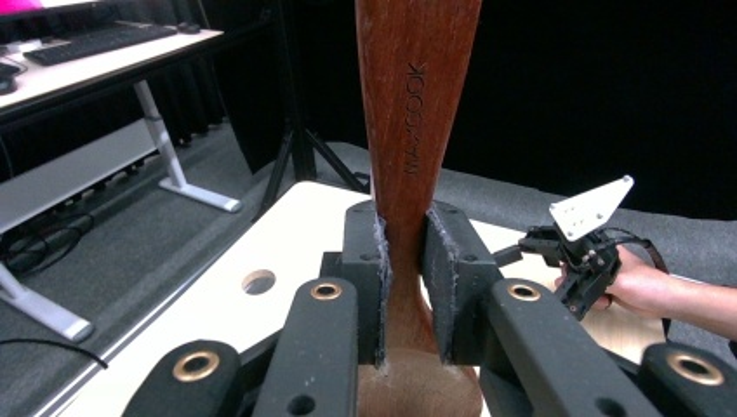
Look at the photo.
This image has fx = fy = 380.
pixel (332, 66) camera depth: 1.57 m
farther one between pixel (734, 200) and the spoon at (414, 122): Pixel (734, 200)
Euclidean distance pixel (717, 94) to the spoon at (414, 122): 1.40 m
